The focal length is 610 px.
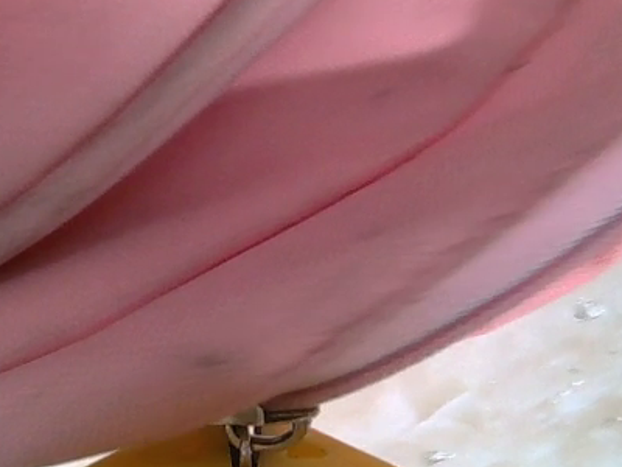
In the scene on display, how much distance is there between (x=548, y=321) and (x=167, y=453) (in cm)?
11.9

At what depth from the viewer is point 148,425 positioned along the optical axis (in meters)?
0.078

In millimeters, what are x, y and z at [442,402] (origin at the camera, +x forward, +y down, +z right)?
(164, 44, 34)

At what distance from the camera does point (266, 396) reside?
0.258 feet

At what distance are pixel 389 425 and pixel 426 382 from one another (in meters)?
0.015

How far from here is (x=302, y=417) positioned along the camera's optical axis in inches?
3.20

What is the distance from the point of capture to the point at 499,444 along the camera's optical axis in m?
0.174

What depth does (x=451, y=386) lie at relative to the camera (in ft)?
0.536

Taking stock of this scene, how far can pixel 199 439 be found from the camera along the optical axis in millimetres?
81

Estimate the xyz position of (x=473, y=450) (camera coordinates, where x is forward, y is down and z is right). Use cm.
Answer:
(17.2, 5.9, 4.4)

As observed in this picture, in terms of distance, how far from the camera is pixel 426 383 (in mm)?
161

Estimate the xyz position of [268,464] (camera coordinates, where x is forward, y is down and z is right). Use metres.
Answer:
(0.075, 0.028, -0.005)

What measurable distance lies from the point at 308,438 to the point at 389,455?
0.294 ft

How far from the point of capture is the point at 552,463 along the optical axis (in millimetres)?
181

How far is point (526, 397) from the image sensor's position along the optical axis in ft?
0.561
